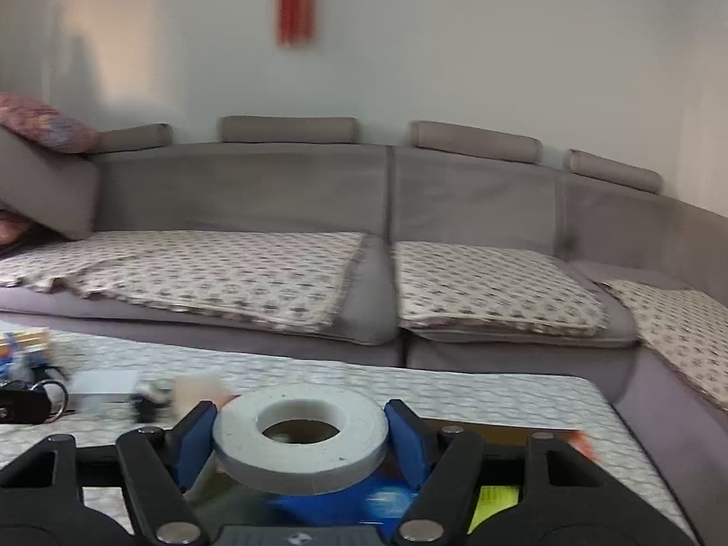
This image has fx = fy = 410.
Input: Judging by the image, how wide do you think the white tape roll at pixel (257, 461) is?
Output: Around 2.0in.
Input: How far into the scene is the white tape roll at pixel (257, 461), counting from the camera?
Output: Around 4.1in.
